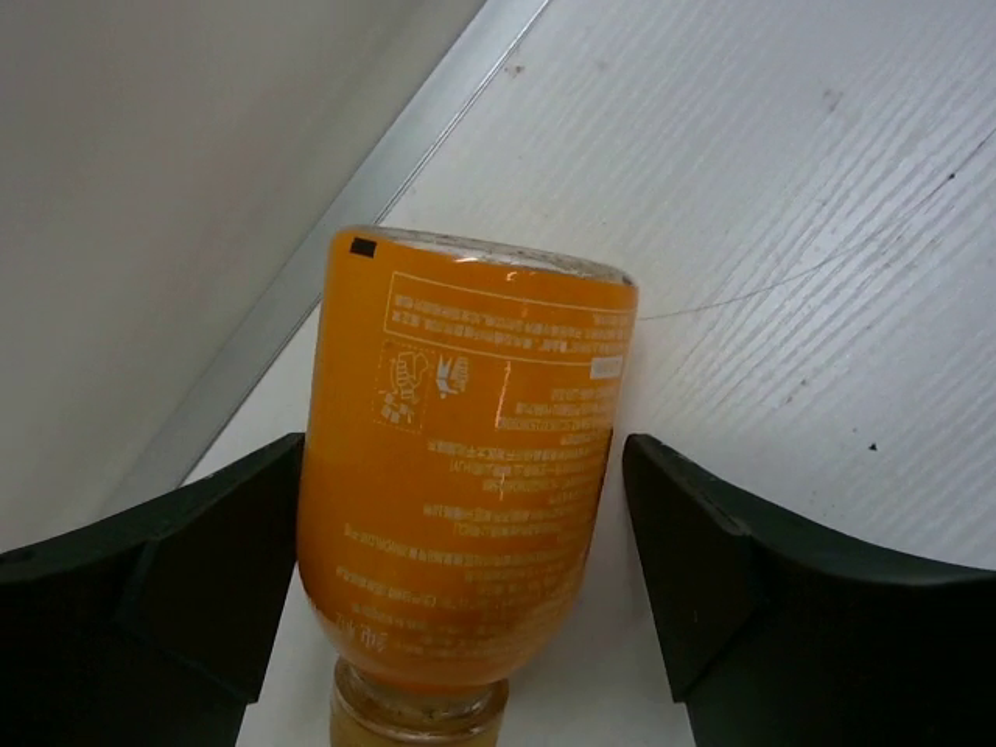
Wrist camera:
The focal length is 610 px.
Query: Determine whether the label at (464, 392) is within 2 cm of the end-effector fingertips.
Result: no
